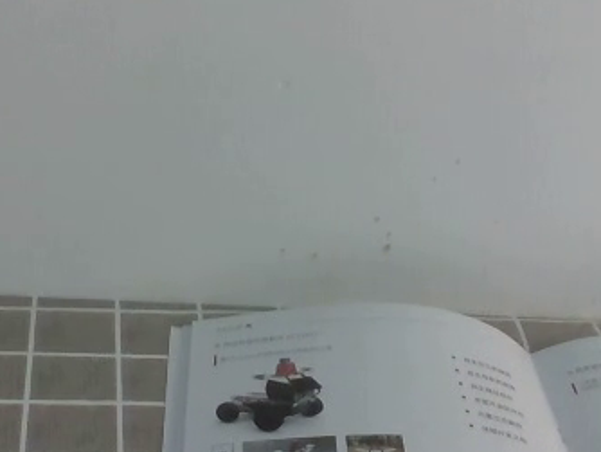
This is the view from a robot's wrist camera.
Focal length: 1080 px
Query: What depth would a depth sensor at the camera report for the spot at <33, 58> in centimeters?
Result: 54.0 cm
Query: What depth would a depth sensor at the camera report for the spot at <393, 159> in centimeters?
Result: 60.6 cm
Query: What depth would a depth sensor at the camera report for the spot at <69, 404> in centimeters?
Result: 57.3 cm
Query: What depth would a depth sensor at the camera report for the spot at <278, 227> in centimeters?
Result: 63.0 cm
